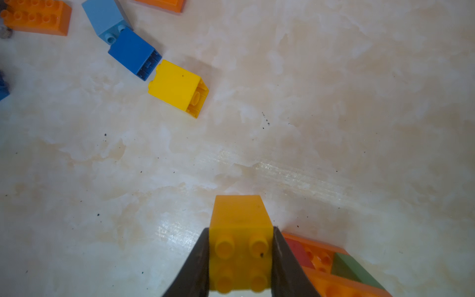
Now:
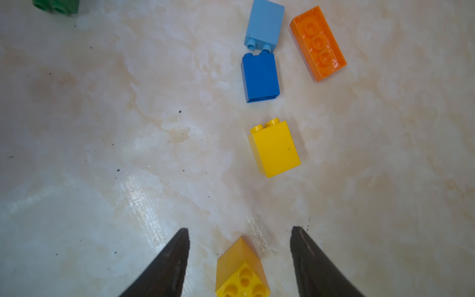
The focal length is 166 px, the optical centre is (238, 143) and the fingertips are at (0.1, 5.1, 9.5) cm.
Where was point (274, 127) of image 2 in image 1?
[160, 71]
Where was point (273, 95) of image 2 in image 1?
[152, 54]
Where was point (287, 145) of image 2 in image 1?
[179, 74]
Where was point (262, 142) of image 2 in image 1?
[159, 91]
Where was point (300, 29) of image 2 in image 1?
out of view
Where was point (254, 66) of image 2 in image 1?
[119, 49]
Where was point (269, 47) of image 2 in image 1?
[123, 26]
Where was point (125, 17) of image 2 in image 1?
[20, 111]
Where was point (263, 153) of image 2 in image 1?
[168, 97]
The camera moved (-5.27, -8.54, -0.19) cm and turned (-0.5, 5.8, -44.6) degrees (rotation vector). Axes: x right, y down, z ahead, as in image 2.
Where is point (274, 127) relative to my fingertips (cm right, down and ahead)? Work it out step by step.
Same point in image 1: (160, 71)
Lens distortion: small
With the camera's turn undone = (160, 71) rotated by (0.5, -5.8, 44.6) degrees = (218, 25)
Shift in y = 25 - 127 = -102 px
Pixels from centre = 25 - 143 = -118 px
Depth = (focal length * move down - pixels from centre * move ahead) / shift = (166 * (-8.54) - (-118) * (-0.19)) / (-102) = (-1417.64 - 22.42) / (-102) = -1440.06 / (-102) = 14.1 cm
Right of the camera = (x - centre x) * depth / focal length = (274 - 238) * 14.1 / 166 = 3.1 cm
Down from the camera = (y - centre y) * depth / focal length = (127 - 143) * 14.1 / 166 = -1.4 cm
From the fingertips = (right, down, depth) - fingertips = (3.1, -1.4, 14.1) - (0.1, 5.1, 9.5) = (3.0, -6.5, 4.6) cm
Is that point where the fingertips would close? no
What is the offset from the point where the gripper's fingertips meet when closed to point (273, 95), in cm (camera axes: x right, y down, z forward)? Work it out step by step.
Same point in image 1: (152, 54)
Lens distortion: small
With the camera's turn undone = (152, 54) rotated by (0.5, -5.8, 44.6) degrees = (224, 7)
Shift in y = 7 - 95 = -88 px
Pixels from centre = 7 - 143 = -136 px
Depth = (focal length * move down - pixels from centre * move ahead) / shift = (166 * (-8.54) - (-136) * (-0.19)) / (-88) = (-1417.64 - 25.84) / (-88) = -1443.48 / (-88) = 16.4 cm
Right of the camera: about 3.5 cm
Down from the camera: about -4.4 cm
From the fingertips = (right, down, depth) - fingertips = (3.5, -4.4, 16.4) - (0.1, 5.1, 9.5) = (3.4, -9.5, 6.9) cm
Is that point where the fingertips would close? no
